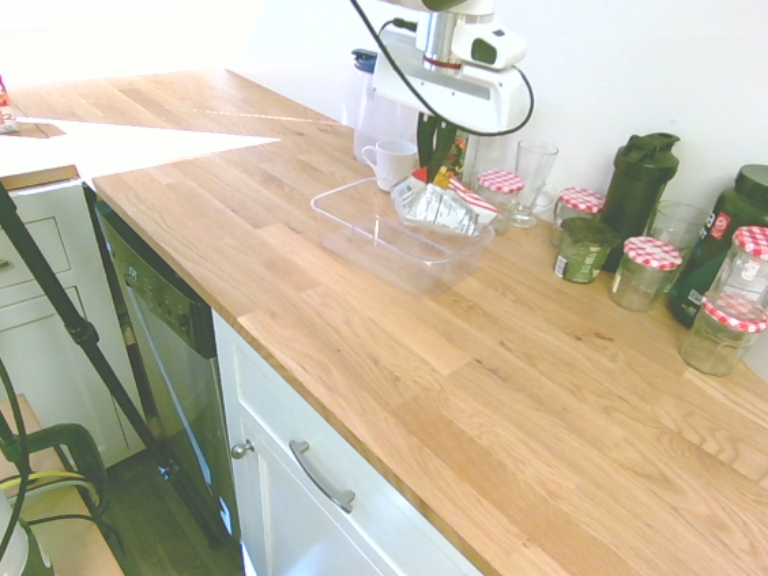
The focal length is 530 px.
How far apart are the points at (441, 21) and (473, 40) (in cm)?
4.0
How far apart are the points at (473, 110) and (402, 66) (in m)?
0.113
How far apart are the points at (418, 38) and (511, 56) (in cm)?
11.1
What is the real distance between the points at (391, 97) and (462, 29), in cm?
14.2
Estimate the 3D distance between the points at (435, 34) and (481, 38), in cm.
5.3
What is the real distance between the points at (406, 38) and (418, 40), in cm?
5.1
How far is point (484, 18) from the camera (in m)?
0.587
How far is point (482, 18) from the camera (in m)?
0.586
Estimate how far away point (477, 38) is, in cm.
58.1
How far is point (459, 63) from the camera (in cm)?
62.2
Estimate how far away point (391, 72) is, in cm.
68.0
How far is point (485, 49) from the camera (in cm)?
58.2
